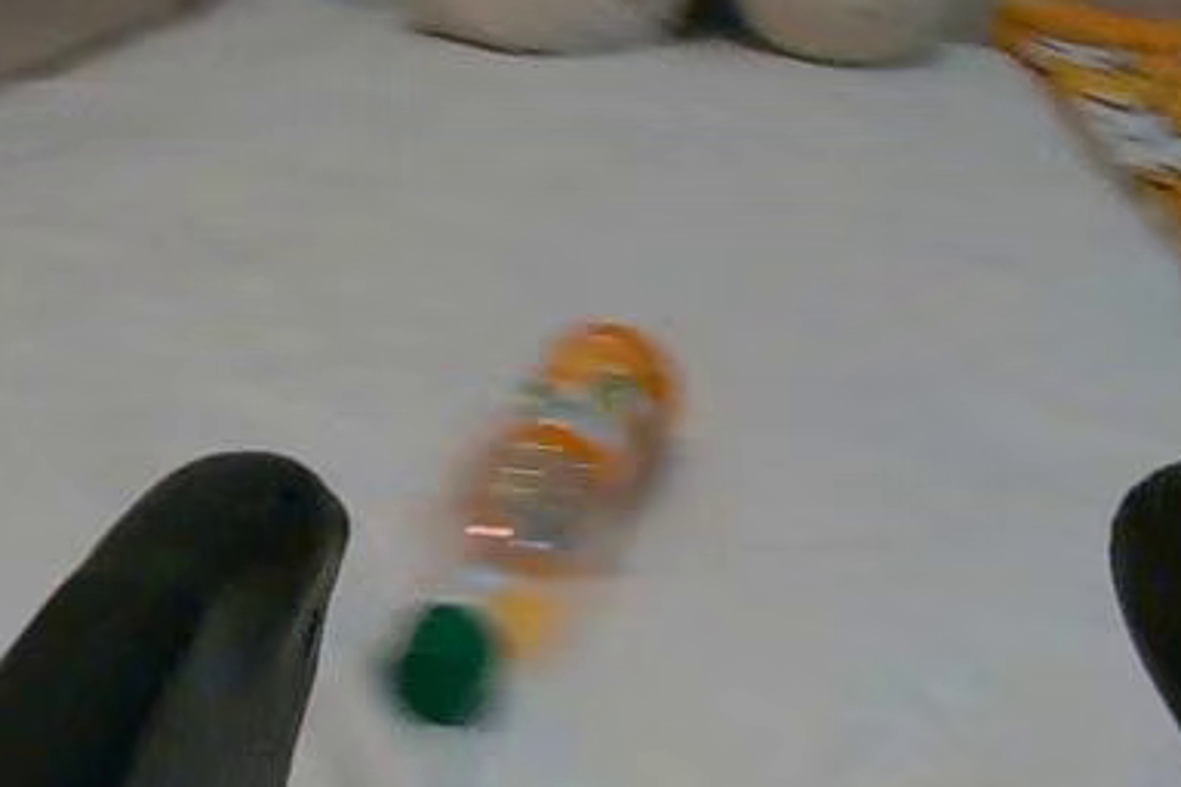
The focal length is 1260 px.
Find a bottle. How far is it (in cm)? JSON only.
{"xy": [564, 471], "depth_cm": 42.0}
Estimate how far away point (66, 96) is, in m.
0.911
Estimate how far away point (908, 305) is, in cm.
62.6
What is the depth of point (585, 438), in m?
0.430
